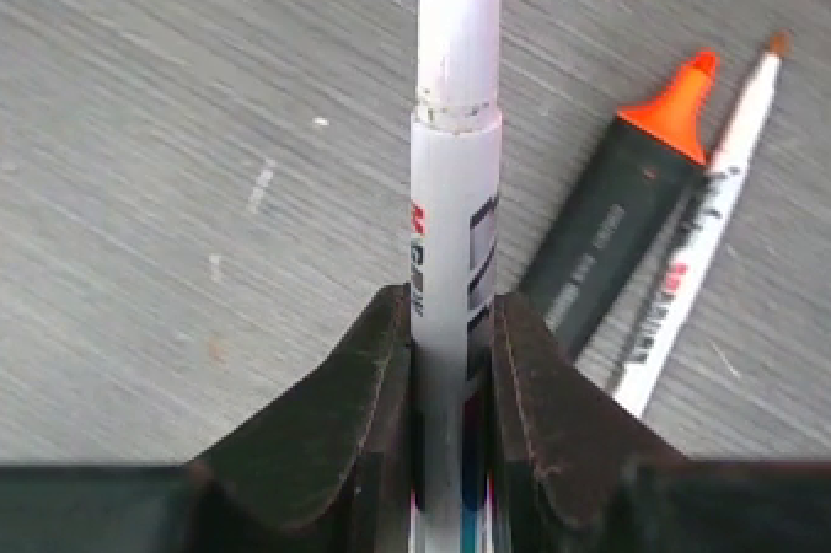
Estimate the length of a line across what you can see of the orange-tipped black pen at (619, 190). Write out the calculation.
Physical size ≈ 2.5 cm
Edge pixels: (586, 169), (666, 222)
Size in pixels = √((666 - 586)² + (222 - 169)²) = 96 px
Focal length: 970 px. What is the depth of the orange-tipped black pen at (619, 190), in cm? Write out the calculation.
Depth = focal length · physical size / size in pixels = 970 · 2.5 / 96 = 25.3 cm
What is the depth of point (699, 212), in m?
0.259
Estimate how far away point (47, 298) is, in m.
0.277
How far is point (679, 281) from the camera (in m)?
0.259
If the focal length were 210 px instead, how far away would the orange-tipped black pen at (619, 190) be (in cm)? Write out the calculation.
Depth = focal length · physical size / size in pixels = 210 · 2.5 / 96 = 5.5 cm
